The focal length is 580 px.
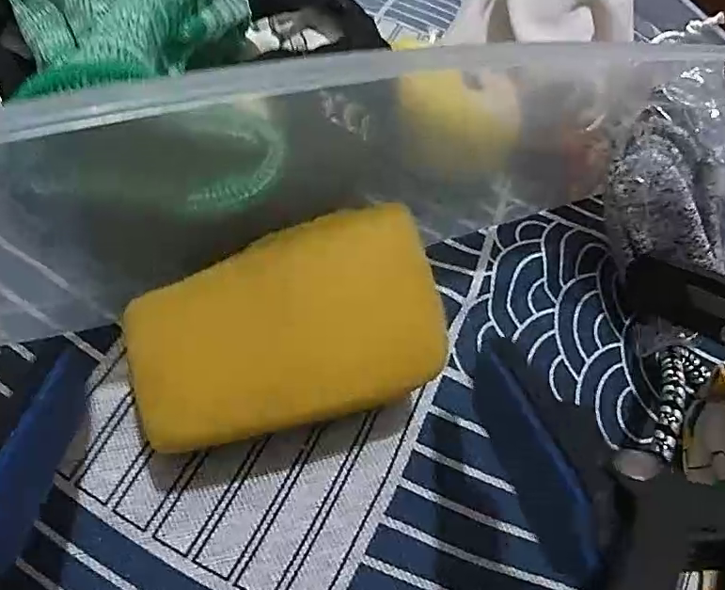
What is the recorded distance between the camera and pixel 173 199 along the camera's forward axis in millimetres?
100

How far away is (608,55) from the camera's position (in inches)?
4.77

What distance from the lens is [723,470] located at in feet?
0.424

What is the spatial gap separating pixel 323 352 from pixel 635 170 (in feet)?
0.337

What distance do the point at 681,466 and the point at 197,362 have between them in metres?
0.136

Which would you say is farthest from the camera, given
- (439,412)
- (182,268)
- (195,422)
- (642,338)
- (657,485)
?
(642,338)

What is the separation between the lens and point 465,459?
0.457 ft

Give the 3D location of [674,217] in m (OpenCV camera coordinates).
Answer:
(0.092, -0.018, 0.151)

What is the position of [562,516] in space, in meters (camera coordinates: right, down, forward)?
(0.031, 0.034, 0.080)

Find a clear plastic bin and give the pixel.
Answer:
(112,159)

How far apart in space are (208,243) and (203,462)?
50 mm

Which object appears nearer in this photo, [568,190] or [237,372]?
[237,372]

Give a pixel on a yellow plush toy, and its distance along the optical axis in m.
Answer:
[455,121], 0.117 m

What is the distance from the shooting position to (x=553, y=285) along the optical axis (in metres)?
0.175

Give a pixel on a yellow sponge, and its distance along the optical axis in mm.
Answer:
[285, 332], 109 mm

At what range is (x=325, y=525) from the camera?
0.123m

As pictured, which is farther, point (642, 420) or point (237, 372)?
point (642, 420)

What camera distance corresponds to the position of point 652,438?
153mm

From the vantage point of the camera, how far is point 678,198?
0.484 ft

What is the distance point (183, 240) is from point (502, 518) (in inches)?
3.93
